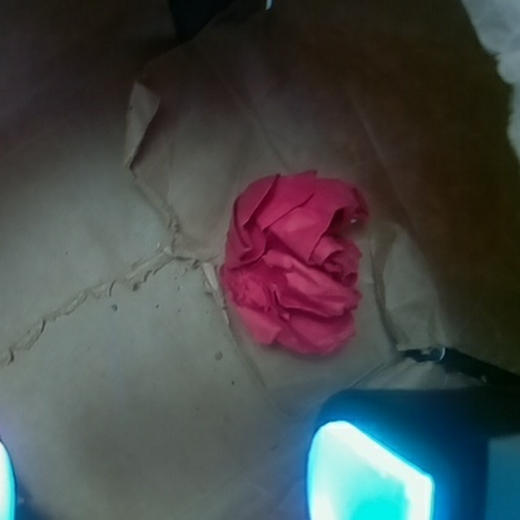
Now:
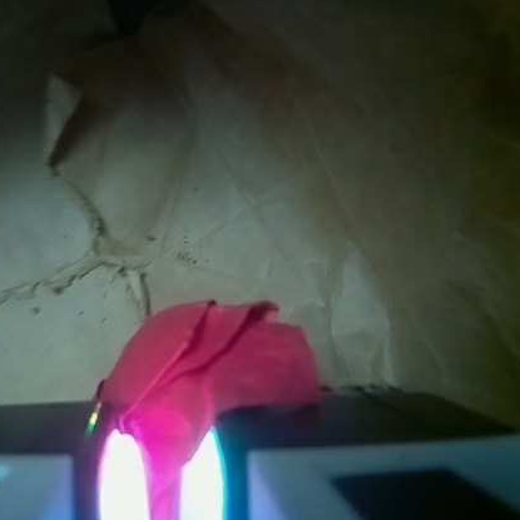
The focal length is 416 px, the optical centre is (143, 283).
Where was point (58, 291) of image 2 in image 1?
[134, 287]
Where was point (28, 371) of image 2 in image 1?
[114, 366]
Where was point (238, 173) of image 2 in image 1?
[294, 168]
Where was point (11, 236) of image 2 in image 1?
[84, 237]
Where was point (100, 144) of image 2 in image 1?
[164, 145]
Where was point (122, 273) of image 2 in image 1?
[194, 266]
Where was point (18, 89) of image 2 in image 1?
[76, 92]
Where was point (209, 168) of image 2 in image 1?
[267, 164]
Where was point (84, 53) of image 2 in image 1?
[141, 55]
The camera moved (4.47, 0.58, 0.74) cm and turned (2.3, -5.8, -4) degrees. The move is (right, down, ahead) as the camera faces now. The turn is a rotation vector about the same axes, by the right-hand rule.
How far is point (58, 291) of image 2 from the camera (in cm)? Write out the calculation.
Same point in image 1: (134, 287)
Lens distortion: small
Corrected for the turn = (134, 287) rotated by (-2.3, 5.8, 4) degrees = (175, 305)
Shift in x = 175 − 58 = 117 px
Pixels from centre = 175 − 143 = 32 px
Depth = (focal length × move right − pixels from centre × move ahead) ÷ shift = (416 × 4.47 − 32 × 0.74) ÷ 117 = (1859.52 − 23.68) ÷ 117 = 1835.84 ÷ 117 = 15.7 cm
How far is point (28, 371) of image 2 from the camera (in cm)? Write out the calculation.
Same point in image 1: (114, 366)
Lens distortion: small
Corrected for the turn = (114, 366) rotated by (-2.3, 5.8, 4) degrees = (150, 382)
Shift in x = 150 − 28 = 122 px
Pixels from centre = 150 − 143 = 7 px
Depth = (focal length × move right − pixels from centre × move ahead) ÷ shift = (416 × 4.47 − 7 × 0.74) ÷ 122 = (1859.52 − 5.18) ÷ 122 = 1854.34 ÷ 122 = 15.2 cm
